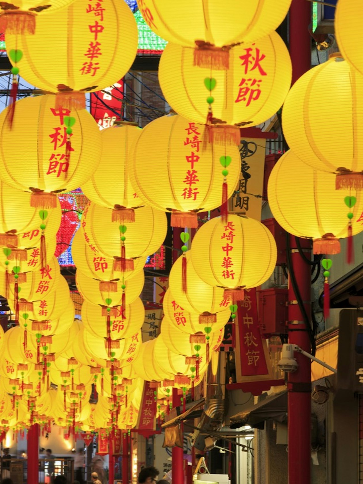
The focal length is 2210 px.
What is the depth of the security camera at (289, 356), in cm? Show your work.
Endpoints: (287, 343), (287, 373)
True span ≈ 23.1 cm
Apparent span = 373 - 343 = 30 px
Distance from the camera = focal length × true span / apparent span = 2210 × 23.1 / 30 = 1701.7 cm
